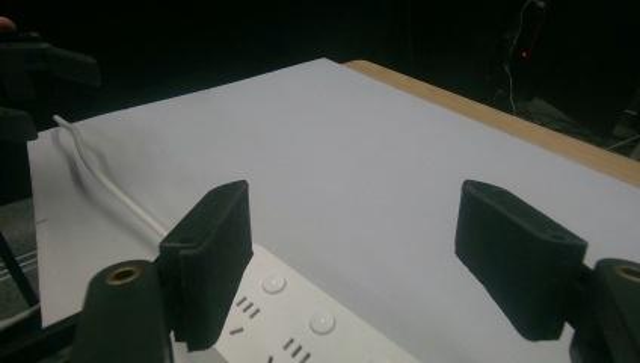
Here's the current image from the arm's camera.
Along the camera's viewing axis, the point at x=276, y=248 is 0.28m out.
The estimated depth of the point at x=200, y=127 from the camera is 0.45m.
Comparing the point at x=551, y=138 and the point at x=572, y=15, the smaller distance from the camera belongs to the point at x=551, y=138.
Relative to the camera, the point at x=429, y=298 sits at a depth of 0.24m.
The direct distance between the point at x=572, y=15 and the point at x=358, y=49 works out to 0.91m.
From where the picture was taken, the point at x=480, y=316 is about 0.23m away.
